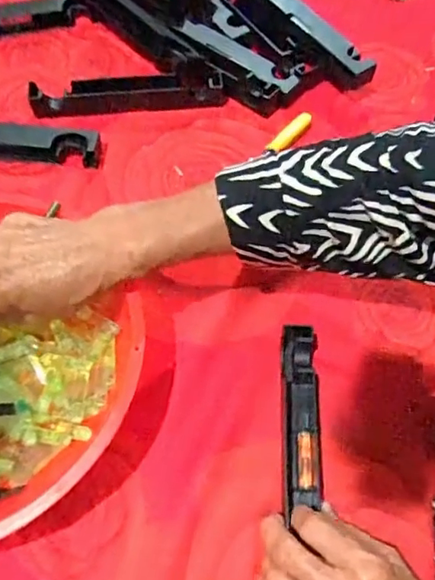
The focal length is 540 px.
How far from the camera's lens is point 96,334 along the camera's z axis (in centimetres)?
41.7

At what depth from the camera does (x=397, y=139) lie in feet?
1.136

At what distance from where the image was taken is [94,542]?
38.0 cm

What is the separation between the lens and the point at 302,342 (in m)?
0.429

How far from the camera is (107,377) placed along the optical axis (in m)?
0.401

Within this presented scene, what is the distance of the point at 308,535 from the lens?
0.334m

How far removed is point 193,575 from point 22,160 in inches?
15.74

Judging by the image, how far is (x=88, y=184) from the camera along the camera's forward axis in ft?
1.728

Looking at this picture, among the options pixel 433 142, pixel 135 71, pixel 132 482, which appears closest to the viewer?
pixel 433 142

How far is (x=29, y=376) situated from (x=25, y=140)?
24.3 cm

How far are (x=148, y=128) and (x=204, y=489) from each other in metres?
0.365

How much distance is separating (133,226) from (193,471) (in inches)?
7.04

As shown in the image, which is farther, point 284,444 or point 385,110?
point 385,110

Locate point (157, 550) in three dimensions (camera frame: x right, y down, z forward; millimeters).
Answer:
(-40, 175, 377)

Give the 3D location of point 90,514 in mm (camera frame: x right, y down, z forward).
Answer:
(-87, 154, 388)

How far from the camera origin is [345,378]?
1.438 ft

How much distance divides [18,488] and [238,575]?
15.6cm

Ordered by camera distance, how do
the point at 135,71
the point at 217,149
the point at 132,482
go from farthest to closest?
the point at 135,71 > the point at 217,149 > the point at 132,482

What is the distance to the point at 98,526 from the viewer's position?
0.385 meters

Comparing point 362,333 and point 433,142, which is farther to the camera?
point 362,333

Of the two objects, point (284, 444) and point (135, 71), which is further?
point (135, 71)

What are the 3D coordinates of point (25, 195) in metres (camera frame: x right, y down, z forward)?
(-0.176, -0.088, 0.515)

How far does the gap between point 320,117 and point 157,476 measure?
1.318 feet
